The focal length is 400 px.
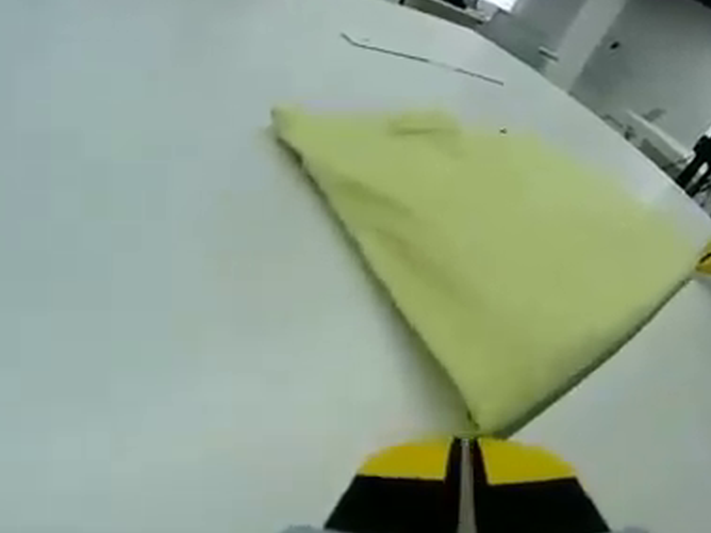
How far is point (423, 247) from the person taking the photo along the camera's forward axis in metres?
0.185

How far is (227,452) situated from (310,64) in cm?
33.5

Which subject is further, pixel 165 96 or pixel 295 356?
pixel 165 96

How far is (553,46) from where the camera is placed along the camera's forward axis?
135.60 inches

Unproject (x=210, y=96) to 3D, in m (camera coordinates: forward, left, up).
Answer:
(0.238, 0.104, 0.110)

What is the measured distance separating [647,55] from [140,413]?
17.878ft

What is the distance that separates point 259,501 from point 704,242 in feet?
2.095

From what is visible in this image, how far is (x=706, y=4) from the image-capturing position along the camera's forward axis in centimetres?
253.8

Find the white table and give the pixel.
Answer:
(85,262)

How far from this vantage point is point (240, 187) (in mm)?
183

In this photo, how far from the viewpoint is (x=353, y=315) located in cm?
15.0

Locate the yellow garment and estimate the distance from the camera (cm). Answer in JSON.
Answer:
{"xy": [491, 253], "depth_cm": 20.1}

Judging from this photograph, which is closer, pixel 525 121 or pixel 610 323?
pixel 610 323

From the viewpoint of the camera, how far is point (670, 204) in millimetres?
493

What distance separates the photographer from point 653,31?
3216mm

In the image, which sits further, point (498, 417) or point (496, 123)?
point (496, 123)

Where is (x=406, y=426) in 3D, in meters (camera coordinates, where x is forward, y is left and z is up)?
(0.122, -0.015, -0.052)

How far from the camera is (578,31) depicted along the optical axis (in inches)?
129.36

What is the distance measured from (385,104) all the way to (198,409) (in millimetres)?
285
